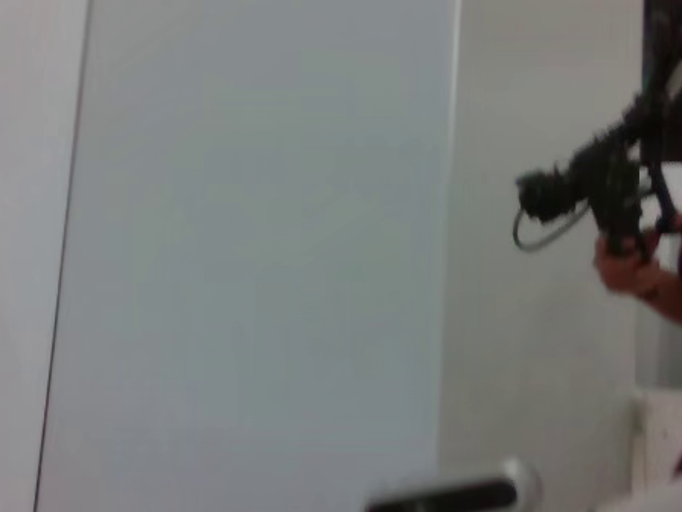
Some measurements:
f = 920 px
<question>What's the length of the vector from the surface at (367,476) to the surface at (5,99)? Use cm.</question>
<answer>48.9 centimetres</answer>
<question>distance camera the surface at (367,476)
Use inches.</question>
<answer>35.5 inches</answer>
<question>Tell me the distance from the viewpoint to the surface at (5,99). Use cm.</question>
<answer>82.8 centimetres</answer>
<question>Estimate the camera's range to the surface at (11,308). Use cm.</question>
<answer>85.4 centimetres</answer>
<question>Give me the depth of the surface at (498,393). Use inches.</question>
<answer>70.7 inches</answer>
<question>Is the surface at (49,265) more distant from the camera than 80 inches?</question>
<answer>no</answer>
